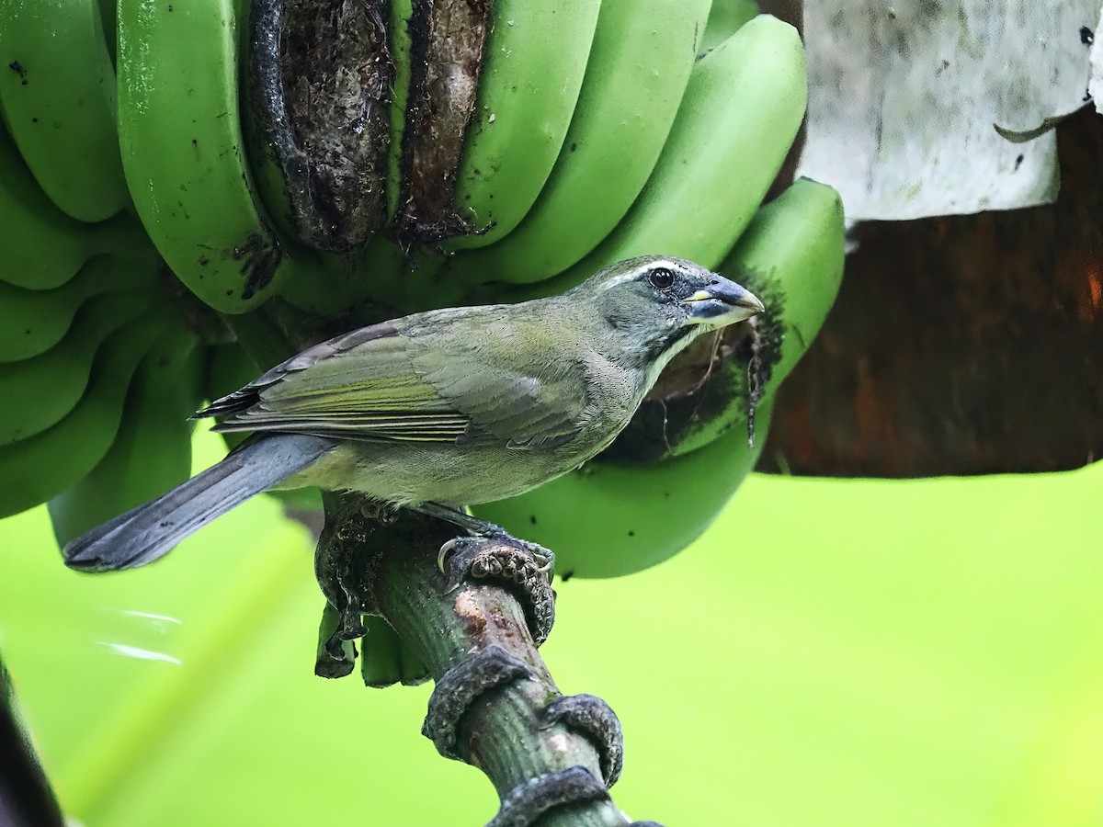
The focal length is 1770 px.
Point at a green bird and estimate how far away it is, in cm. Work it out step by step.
Pixel: (443, 404)
Edges: (68, 548), (757, 300)
Apparent span = sqrt((757 - 68)**2 + (548 - 300)**2) = 732 px
Real span ~ 20.0 cm
Distance from the camera = focal length * real span / apparent span = 1770 * 20.0 / 732 = 48.4 cm
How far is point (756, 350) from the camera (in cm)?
53.0
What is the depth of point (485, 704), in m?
0.40
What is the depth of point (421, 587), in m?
0.44
